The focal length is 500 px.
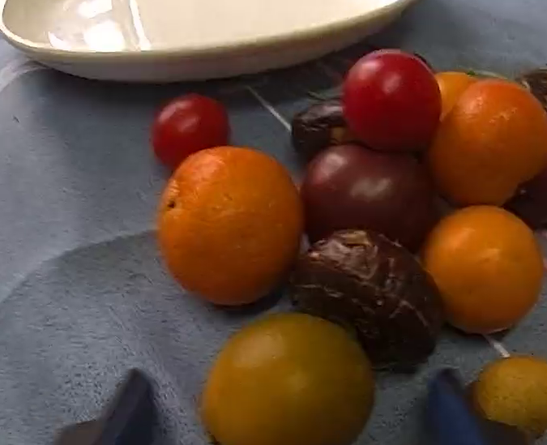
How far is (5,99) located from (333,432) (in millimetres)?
225

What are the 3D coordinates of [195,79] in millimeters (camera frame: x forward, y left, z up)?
(207, 34, 62)

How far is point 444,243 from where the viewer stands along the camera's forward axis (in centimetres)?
12.9

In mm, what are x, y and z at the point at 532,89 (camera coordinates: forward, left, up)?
(201, -118, 63)

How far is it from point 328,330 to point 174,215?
0.172ft

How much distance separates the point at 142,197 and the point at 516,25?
25.7 cm

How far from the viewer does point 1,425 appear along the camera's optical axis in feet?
0.400

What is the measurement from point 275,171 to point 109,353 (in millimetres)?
72

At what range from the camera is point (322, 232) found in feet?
0.472

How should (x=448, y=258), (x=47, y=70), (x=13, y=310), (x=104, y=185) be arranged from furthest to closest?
1. (x=47, y=70)
2. (x=104, y=185)
3. (x=13, y=310)
4. (x=448, y=258)

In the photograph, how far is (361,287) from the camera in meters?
0.114

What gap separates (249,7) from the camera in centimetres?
27.3

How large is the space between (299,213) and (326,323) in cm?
3.8

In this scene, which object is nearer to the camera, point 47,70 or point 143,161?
point 143,161

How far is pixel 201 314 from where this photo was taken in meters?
0.148

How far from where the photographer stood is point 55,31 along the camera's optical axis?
0.259 metres

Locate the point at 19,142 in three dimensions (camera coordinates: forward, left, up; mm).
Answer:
(202, 114, 37)

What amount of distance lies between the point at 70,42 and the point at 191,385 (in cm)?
21.2

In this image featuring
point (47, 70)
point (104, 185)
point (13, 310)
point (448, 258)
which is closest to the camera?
point (448, 258)

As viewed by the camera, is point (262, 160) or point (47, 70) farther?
point (47, 70)

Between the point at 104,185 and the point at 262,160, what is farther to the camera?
the point at 104,185

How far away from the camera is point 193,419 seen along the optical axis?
0.406 feet

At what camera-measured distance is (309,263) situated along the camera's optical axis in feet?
0.396
